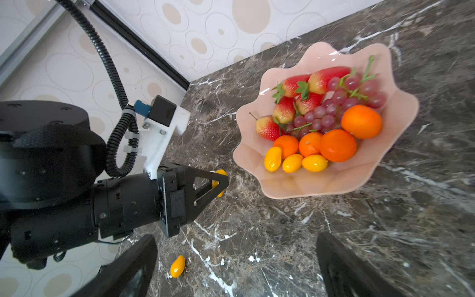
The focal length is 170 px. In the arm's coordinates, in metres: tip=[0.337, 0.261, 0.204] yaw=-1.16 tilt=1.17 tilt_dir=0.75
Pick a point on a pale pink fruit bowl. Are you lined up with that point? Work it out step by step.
Pale pink fruit bowl: pixel (344, 176)
Going straight down, the gripper lands at: (323, 254)
Gap right in the image: about 0.055 m
Gap up in the image: about 0.072 m
Image right, in the arm's axes = (cos(yaw), sin(yaw)) = (cos(-1.16), sin(-1.16)) = (0.399, -0.917)
Image up, in the arm's axes = (-sin(yaw), cos(yaw)) = (0.917, 0.399)
Move = gap right * image right + gap up * image up = 0.055 * (0.399, -0.917) + 0.072 * (0.917, 0.399) = (0.088, -0.022) m
New position = tip + move = (0.337, 0.261) + (0.088, -0.022) = (0.425, 0.239) m
Length of the move = sqrt(0.088^2 + (-0.022)^2) = 0.091 m
Lined up (within 0.02 m)? 0.091 >= 0.02, so no
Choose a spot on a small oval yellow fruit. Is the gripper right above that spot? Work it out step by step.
Small oval yellow fruit: pixel (177, 268)
Going straight down, the gripper lands at: (323, 254)
Gap right in the image: about -0.284 m
Gap up in the image: about -0.017 m
Image right, in the arm's axes = (cos(yaw), sin(yaw)) = (cos(-1.16), sin(-1.16)) = (0.399, -0.917)
Image up, in the arm's axes = (-sin(yaw), cos(yaw)) = (0.917, 0.399)
Move = gap right * image right + gap up * image up = -0.284 * (0.399, -0.917) + (-0.017) * (0.917, 0.399) = (-0.129, 0.254) m
New position = tip + move = (0.337, 0.261) + (-0.129, 0.254) = (0.208, 0.515) m
Length of the move = sqrt((-0.129)^2 + 0.254^2) = 0.285 m
Lined up (within 0.02 m)? 0.285 >= 0.02, so no
